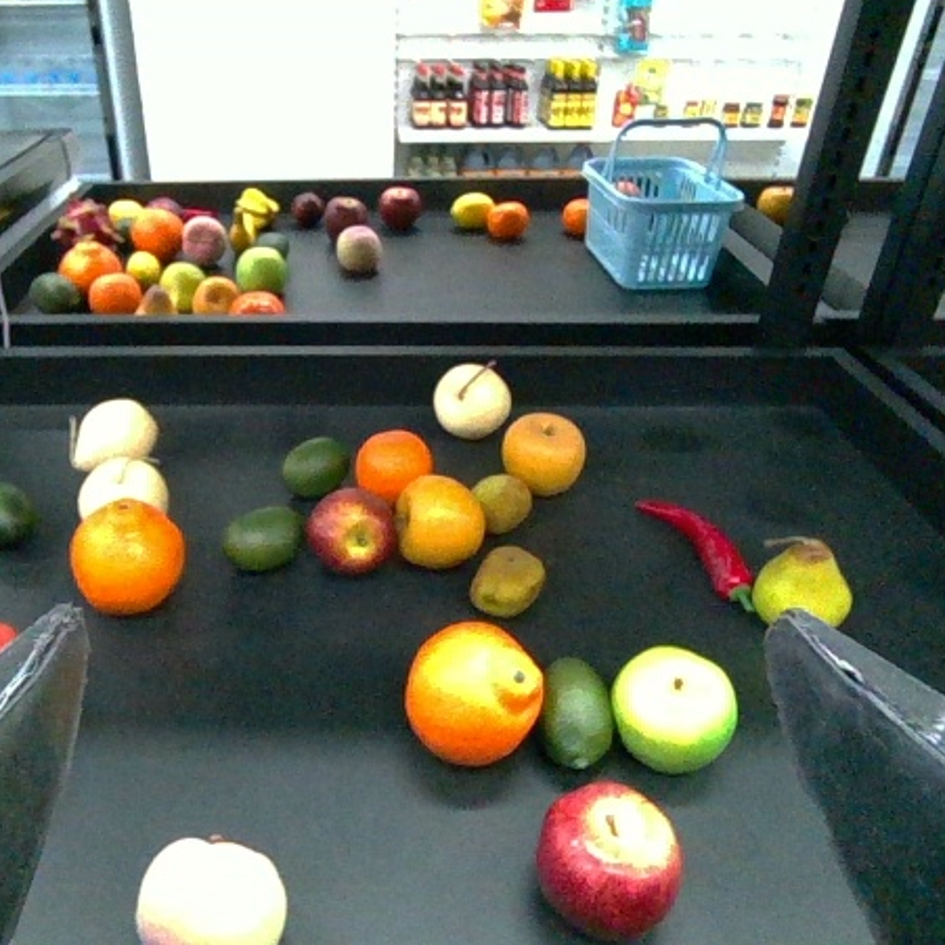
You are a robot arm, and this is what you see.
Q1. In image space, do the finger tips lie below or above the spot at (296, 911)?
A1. Above

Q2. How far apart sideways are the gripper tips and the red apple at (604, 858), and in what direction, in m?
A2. 0.13 meters to the right

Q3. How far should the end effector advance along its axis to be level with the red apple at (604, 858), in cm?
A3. Approx. 21 centimeters

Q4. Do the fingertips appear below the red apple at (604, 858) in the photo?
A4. No

